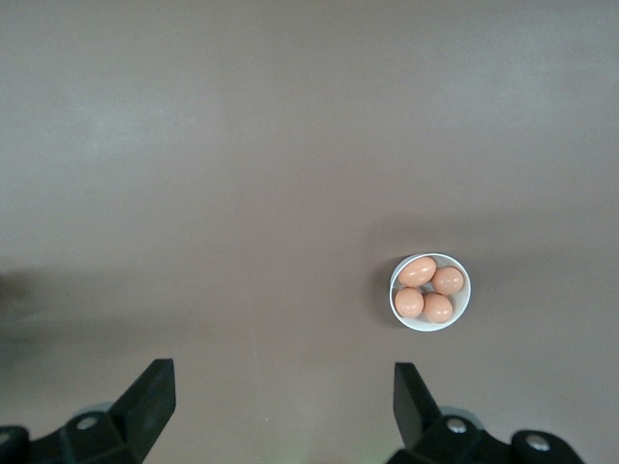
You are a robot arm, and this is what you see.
[request] Starting from the centre of the picture, which direction leads away from the small tan-orange oval egg at (418, 273), right or left?
[reply] left
[request] A card covers exactly one half of the image, right or left. Which half must it be if the bowl at (420, 323) is hidden?
[reply] right
